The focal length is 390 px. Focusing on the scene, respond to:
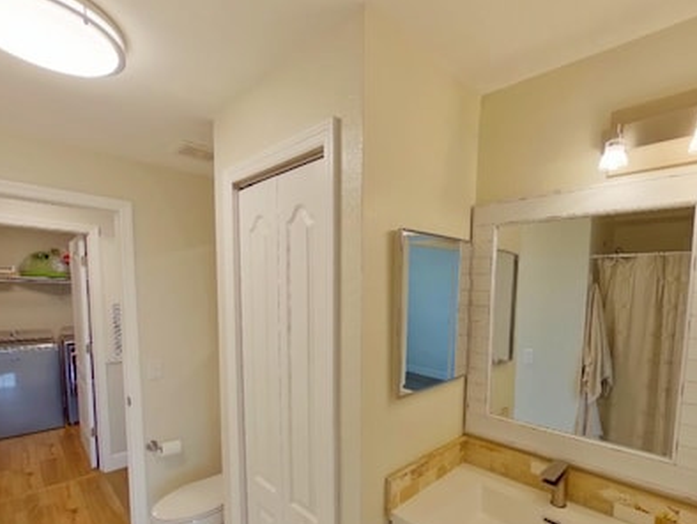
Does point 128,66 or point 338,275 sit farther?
point 128,66

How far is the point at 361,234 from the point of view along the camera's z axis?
1.12 m

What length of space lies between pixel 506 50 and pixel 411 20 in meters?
0.35

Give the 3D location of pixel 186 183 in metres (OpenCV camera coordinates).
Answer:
(-0.99, -0.44, 2.62)

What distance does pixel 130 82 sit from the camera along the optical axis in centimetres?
161

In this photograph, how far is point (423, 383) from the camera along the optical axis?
1.28 metres

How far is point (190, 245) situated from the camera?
262 cm

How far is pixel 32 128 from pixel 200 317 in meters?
1.24

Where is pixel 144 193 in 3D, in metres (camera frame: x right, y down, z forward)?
(-1.17, -0.35, 2.46)

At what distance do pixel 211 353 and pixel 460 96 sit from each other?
2160 millimetres

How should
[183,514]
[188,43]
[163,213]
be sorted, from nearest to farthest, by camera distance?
[188,43]
[183,514]
[163,213]

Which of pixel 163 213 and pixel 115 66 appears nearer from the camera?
pixel 115 66

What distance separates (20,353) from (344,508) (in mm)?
4473

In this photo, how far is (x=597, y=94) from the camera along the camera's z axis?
130cm

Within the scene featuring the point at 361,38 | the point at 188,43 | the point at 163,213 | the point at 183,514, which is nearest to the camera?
the point at 361,38

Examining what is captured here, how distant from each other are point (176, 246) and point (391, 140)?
5.97 feet

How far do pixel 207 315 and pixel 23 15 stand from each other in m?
1.80

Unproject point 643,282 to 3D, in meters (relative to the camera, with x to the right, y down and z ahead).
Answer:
(0.95, 0.08, 1.16)

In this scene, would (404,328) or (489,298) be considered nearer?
(404,328)

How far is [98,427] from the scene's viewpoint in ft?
11.0

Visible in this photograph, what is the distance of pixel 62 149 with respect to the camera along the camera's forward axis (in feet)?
7.30

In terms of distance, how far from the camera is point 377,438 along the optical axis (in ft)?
3.68

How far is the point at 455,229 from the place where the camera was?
1478 mm
